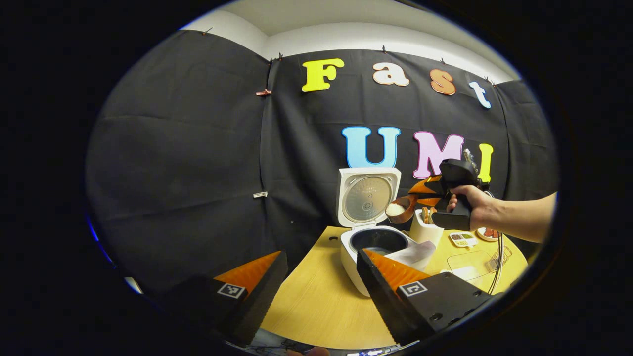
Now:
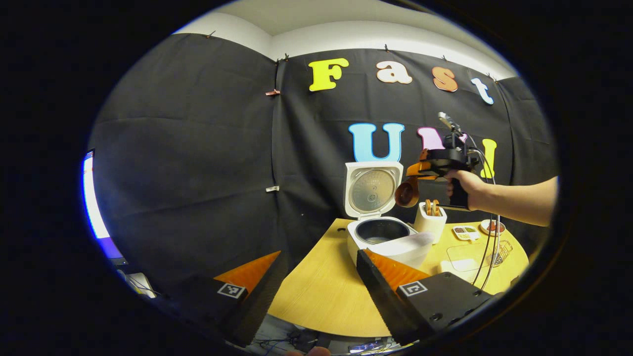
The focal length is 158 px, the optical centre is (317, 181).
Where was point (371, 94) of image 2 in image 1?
[366, 96]
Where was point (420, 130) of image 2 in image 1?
[417, 134]
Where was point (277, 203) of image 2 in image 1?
[265, 210]
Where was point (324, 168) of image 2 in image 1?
[315, 174]
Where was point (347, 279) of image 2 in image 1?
[341, 291]
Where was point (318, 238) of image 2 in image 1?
[309, 247]
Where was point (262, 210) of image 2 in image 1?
[249, 217]
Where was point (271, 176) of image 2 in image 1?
[259, 181]
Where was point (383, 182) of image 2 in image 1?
[379, 189]
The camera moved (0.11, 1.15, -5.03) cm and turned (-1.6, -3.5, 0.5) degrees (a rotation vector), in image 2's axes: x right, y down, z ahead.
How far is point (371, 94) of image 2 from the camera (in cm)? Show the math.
Match in image 1: (366, 96)
Lens distortion: too large to triangulate
Estimated depth ≈ 79.5 cm
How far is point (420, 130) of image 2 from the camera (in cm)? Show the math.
Match in image 1: (417, 134)
Lens distortion: too large to triangulate
Estimated depth ≈ 74.2 cm
